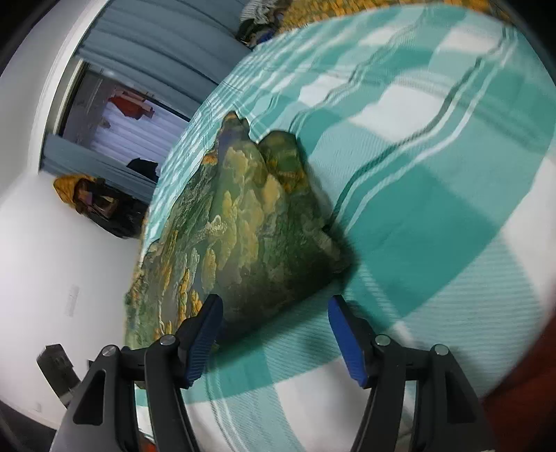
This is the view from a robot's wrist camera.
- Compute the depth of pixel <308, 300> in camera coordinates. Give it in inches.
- Around 5.1 inches
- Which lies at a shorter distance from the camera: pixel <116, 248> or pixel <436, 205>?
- Pixel <436, 205>
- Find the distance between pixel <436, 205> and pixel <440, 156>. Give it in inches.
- Around 1.4 inches
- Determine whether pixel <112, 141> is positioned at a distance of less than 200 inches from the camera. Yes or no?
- Yes
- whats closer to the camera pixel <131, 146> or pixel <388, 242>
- Pixel <388, 242>
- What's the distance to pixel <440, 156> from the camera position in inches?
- Around 3.5 inches
